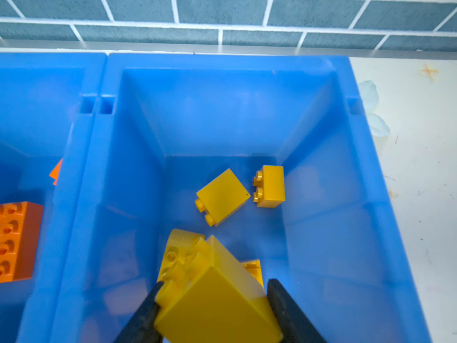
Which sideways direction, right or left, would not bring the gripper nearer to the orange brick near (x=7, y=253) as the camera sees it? right
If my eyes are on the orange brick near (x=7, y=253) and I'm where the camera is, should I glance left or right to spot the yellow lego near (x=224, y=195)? right
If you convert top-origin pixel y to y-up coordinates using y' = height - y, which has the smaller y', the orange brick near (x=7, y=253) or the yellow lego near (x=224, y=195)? the orange brick
